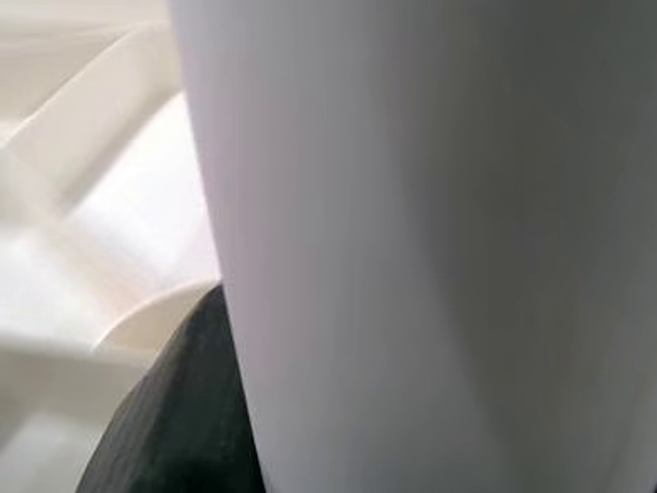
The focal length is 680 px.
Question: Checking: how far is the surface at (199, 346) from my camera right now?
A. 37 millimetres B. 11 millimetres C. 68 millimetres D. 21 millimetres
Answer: C.

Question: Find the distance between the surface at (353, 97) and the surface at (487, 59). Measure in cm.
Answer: 0.9 centimetres

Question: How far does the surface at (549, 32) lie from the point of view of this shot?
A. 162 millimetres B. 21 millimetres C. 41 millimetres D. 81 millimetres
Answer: C.

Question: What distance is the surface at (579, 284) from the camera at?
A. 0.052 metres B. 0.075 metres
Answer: A.

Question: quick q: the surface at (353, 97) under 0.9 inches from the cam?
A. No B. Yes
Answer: A.

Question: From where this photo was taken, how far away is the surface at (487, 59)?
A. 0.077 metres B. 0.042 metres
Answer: B.

